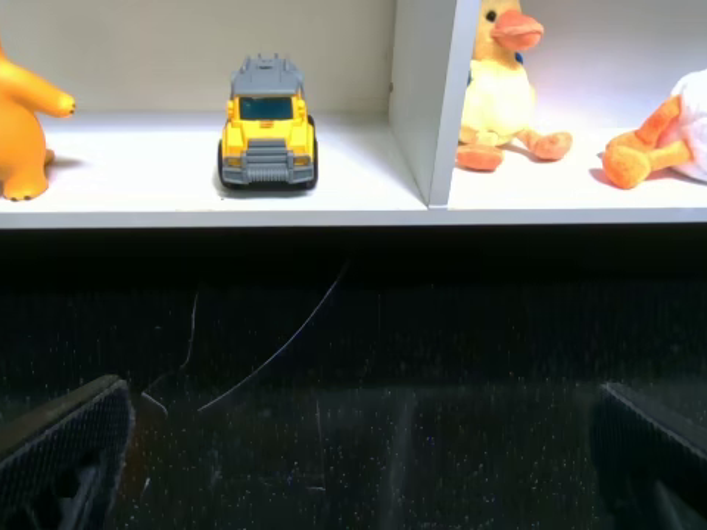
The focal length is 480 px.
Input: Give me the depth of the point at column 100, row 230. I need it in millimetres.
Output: 430 millimetres
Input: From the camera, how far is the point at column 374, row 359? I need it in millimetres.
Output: 323 millimetres
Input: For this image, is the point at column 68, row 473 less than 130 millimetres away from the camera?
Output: yes
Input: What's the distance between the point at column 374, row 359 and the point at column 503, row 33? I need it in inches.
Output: 9.4 inches
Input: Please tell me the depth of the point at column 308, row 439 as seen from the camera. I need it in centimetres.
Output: 26.8 centimetres
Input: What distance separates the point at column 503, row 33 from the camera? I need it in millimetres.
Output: 329 millimetres
